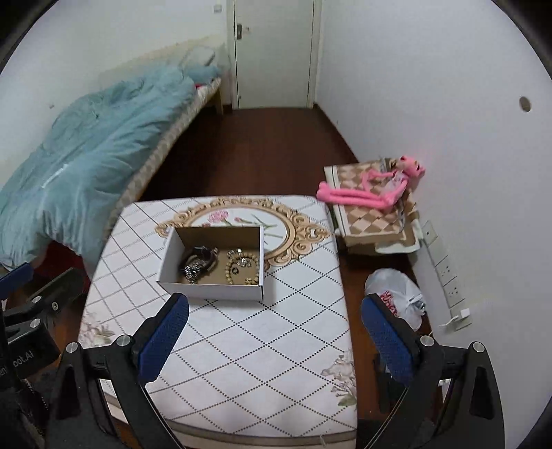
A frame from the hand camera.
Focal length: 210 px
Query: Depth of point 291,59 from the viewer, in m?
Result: 1.717
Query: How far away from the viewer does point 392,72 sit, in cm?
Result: 72.1
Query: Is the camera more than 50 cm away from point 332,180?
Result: yep
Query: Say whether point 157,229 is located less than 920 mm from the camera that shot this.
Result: yep
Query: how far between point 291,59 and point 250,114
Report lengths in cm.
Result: 79.7
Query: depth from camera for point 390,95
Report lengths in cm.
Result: 81.3
